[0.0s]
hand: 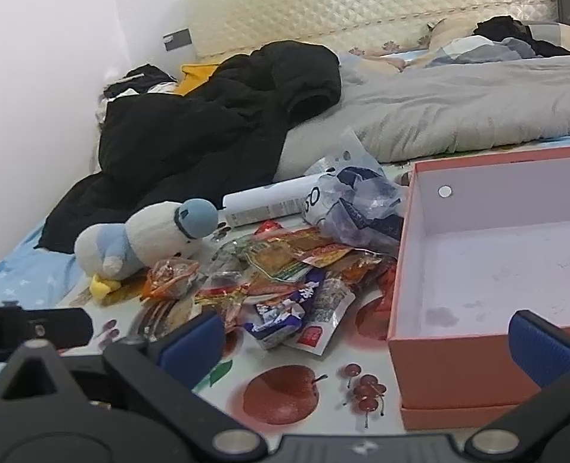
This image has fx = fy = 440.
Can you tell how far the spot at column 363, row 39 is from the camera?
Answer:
The depth is 75.4 inches.
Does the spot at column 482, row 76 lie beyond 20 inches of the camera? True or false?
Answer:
true
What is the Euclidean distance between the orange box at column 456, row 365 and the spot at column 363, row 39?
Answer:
Estimated: 75.2 inches.
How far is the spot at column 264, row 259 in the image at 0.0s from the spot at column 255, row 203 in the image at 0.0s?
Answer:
6.2 inches
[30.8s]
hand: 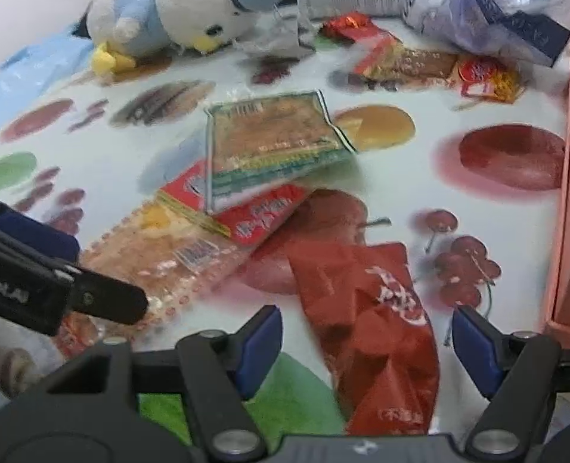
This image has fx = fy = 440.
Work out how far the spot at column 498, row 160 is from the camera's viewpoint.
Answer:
Depth: 10.4 inches.
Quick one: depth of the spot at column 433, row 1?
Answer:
About 15.3 inches from the camera.
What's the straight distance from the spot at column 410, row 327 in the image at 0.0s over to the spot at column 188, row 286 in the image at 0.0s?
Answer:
Around 14.8 inches.
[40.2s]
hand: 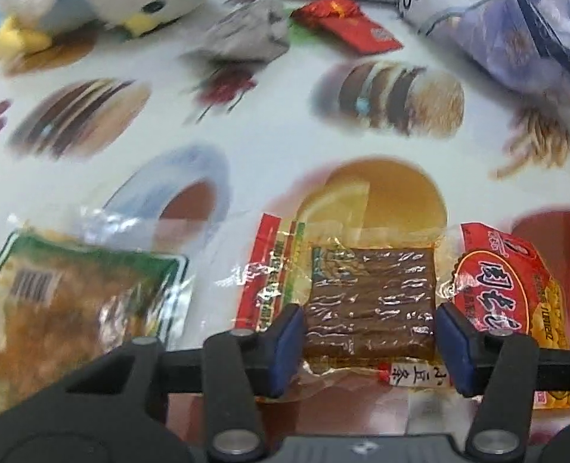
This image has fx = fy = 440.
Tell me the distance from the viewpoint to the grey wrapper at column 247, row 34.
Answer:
Looks like 11.3 inches.
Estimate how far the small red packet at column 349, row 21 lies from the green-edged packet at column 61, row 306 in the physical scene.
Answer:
Around 11.9 inches.
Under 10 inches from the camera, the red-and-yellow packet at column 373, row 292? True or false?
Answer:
true
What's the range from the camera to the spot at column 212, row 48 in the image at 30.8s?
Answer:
It's about 19.8 inches away.
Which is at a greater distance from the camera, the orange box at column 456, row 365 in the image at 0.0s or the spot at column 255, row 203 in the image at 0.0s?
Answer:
It would be the spot at column 255, row 203 in the image at 0.0s.
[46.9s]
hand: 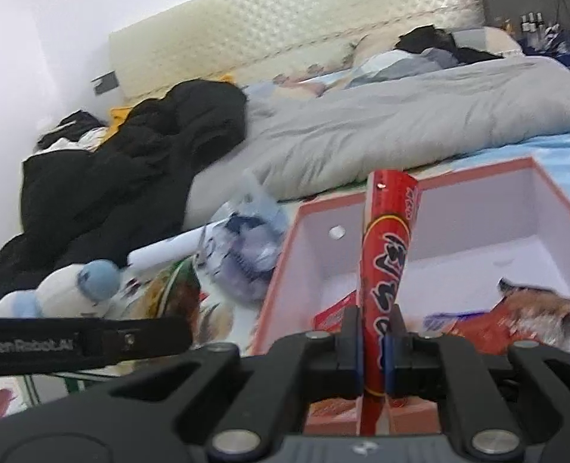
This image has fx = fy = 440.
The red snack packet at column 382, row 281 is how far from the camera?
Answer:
That's 4.8 inches.
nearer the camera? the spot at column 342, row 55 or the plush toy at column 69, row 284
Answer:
The plush toy at column 69, row 284 is the nearer one.
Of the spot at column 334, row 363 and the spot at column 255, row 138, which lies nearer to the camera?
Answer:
The spot at column 334, row 363, by the look of it.
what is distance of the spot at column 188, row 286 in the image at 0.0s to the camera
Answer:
26.2 inches from the camera.
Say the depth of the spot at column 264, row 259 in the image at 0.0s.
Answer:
Its depth is about 25.6 inches.
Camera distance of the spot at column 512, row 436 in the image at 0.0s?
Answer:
Approximately 2.1 inches.
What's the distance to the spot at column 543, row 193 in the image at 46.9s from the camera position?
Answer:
Roughly 17.9 inches.
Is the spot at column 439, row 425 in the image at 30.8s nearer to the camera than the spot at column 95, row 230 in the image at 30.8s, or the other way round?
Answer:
The spot at column 439, row 425 in the image at 30.8s is the nearer one.
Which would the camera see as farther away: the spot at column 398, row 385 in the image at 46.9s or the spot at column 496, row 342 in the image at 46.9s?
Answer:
The spot at column 496, row 342 in the image at 46.9s, it's more distant.
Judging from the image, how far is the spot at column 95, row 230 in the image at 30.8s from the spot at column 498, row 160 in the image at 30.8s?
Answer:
10.7 inches
